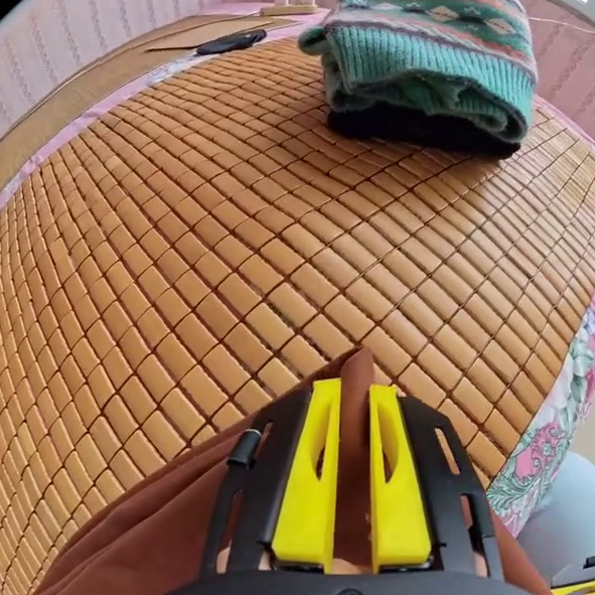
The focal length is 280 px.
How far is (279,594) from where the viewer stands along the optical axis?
35mm

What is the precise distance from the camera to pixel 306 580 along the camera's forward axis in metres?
0.037

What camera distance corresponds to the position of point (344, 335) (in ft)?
0.794

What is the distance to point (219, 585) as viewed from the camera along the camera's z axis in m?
0.037

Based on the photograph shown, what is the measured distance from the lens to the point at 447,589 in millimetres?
28
